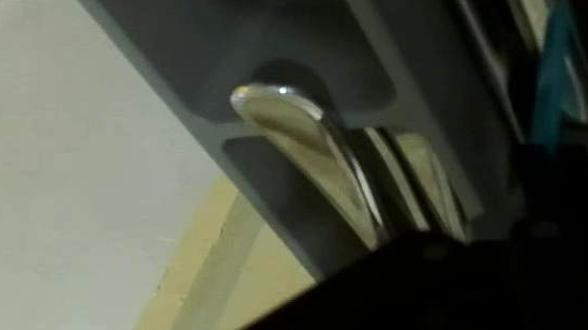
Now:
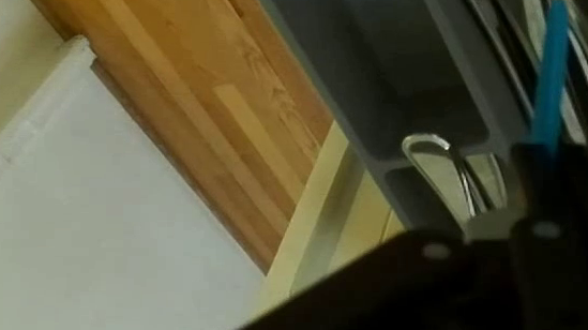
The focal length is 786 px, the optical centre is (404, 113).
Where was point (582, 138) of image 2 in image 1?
[583, 111]
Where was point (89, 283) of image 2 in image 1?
[48, 182]
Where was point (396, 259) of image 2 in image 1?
on the gripper
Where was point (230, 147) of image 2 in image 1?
hidden
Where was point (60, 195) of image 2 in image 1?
[14, 86]
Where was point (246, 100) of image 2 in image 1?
out of view
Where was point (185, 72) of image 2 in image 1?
out of view
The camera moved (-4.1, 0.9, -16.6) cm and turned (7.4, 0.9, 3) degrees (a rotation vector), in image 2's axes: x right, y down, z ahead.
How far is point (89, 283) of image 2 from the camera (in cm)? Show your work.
Match in image 1: (48, 182)
Lens distortion: small
Corrected for the turn = (48, 182) rotated by (-7.4, -0.9, -3) degrees = (32, 307)
Disparity in x = 32 - 89 = -57 px
Pixels from centre = 32 - 404 = -372 px
Depth = (focal length * move right - pixels from centre * move ahead) / disparity = (786 * (-4.1) - (-372) * (-16.6)) / (-57) = (-3222.6 - 6175.2) / (-57) = -9397.8 / (-57) = 164.9 cm
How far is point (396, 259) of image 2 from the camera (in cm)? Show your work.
Match in image 1: it moves with the camera, so can't triangulate
Estimated depth ~ 11.7 cm
